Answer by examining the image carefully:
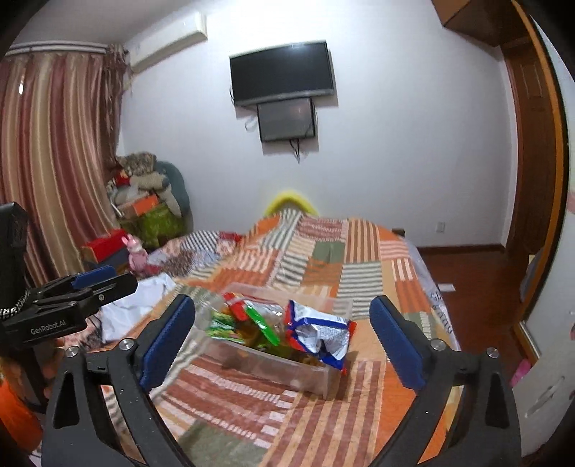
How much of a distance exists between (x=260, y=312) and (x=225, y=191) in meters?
1.576

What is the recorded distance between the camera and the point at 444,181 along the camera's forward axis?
4.391 feet

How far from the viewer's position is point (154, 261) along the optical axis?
3.543 feet

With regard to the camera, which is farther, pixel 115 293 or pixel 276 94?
pixel 276 94

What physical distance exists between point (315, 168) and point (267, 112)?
1.738ft

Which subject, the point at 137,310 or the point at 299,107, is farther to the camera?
the point at 299,107

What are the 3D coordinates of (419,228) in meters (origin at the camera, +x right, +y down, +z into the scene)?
(1.113, -0.081, 1.542)

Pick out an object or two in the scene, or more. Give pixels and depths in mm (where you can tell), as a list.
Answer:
- clear plastic bin (252, 363)
- blue-and-white bag (318, 332): 237 mm
- television (284, 74): 1218 mm

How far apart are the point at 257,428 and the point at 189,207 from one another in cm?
190.9

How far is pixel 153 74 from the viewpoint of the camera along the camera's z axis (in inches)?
54.61

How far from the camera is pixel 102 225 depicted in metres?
1.430

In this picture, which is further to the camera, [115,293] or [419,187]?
[419,187]

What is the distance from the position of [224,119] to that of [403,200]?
1502 millimetres

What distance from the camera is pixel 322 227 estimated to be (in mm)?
855

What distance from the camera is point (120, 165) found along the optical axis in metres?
1.616

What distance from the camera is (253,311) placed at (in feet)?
1.016

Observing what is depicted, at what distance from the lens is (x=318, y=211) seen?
1667 mm

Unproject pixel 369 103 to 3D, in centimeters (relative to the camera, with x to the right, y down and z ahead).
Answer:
(61.3, -94.2, 124.8)
